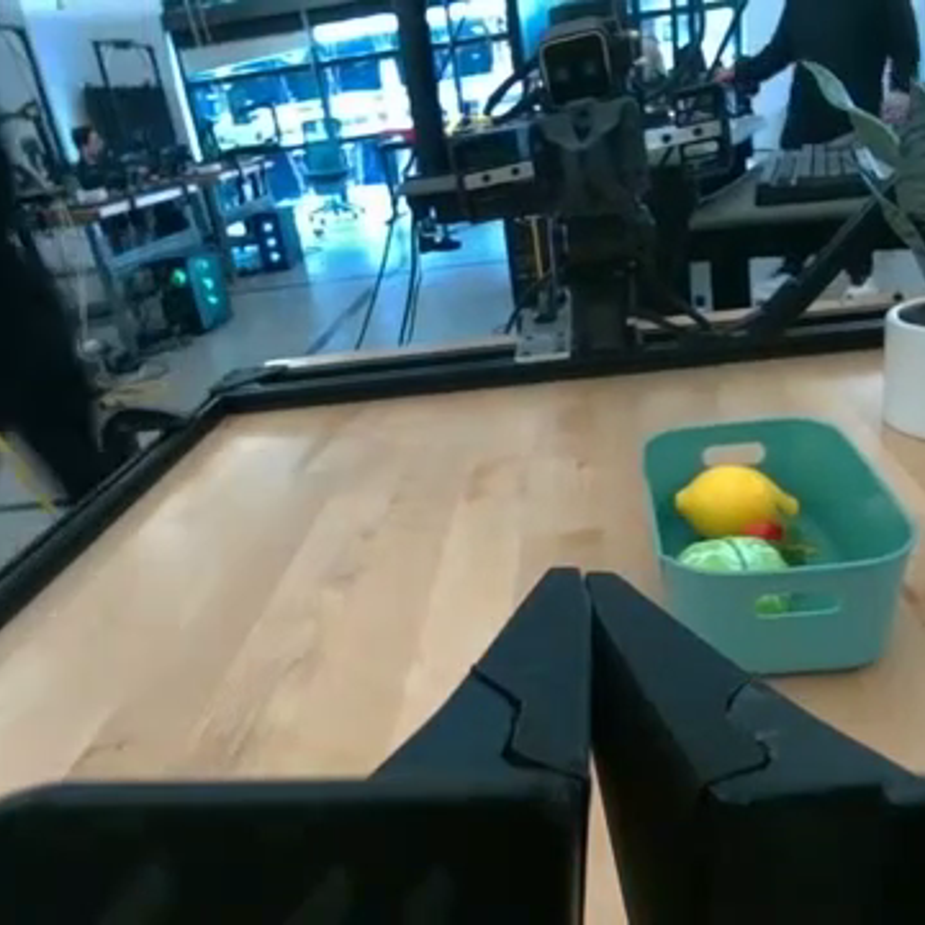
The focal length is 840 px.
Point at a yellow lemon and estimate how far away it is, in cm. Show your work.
Location: (733, 499)
Edges: (681, 514), (774, 485)
Apparent size = √((774 − 681)² + (514 − 485)²) = 97 px
Real size ≈ 4.9 cm
Distance = focal length × real size ÷ apparent size = 840 × 4.9 ÷ 97 = 42.4 cm
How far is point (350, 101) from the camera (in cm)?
438.1
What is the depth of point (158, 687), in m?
0.41
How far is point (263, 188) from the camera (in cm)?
451.9
